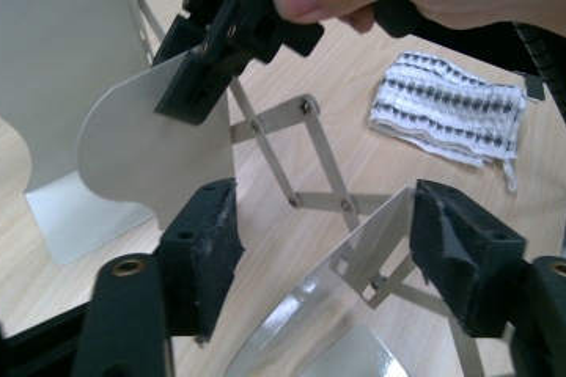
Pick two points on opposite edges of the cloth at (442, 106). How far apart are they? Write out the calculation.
Real span ≈ 15.3 cm
Opposite edges: (382, 79), (517, 140)
Span in the image = √((517 − 382)² + (140 − 79)²) = 148 px
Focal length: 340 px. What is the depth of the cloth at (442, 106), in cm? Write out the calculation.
Depth = focal length × real span ÷ span in the image = 340 × 15.3 ÷ 148 = 35.1 cm
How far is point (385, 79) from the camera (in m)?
0.375
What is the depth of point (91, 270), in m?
0.267
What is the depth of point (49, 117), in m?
0.270
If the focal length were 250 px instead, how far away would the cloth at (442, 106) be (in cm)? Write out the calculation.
Depth = focal length × real span ÷ span in the image = 250 × 15.3 ÷ 148 = 25.8 cm
